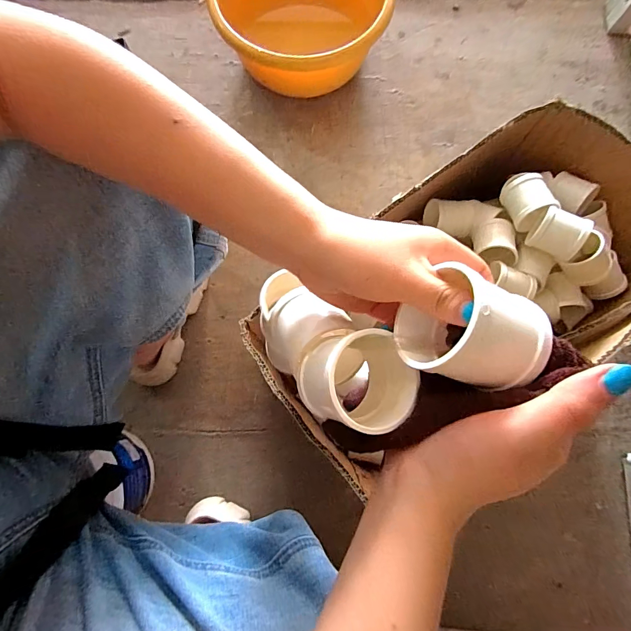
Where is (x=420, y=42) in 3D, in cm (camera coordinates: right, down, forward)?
(24.9, -64.7, 88.0)

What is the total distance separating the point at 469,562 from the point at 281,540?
0.517 metres

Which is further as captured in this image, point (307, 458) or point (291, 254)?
point (307, 458)

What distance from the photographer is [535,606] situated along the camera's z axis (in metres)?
0.632

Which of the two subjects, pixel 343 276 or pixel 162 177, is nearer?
pixel 343 276

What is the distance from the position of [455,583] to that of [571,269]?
21.98 inches

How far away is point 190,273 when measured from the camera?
330mm

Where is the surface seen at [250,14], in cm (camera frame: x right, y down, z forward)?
(-16.1, -73.8, 91.1)

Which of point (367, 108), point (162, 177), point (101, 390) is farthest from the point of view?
point (367, 108)

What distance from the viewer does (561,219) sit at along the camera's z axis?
1.545 ft

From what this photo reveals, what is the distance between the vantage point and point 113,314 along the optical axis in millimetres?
288

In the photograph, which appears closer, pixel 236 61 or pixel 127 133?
pixel 127 133

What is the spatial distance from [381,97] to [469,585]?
986 mm

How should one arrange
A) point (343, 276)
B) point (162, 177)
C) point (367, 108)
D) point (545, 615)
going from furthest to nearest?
point (367, 108) → point (545, 615) → point (162, 177) → point (343, 276)

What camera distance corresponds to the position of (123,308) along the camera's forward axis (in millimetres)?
290

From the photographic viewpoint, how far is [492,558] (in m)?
0.657

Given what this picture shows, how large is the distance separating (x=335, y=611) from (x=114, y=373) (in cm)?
29.3

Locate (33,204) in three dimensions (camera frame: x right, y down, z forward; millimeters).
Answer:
(-203, -80, 268)

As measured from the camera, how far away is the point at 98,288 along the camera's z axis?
0.278 metres

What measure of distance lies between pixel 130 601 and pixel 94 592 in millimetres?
34

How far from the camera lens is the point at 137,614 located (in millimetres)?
274

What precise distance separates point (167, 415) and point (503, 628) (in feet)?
2.243

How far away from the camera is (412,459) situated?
19.2 cm
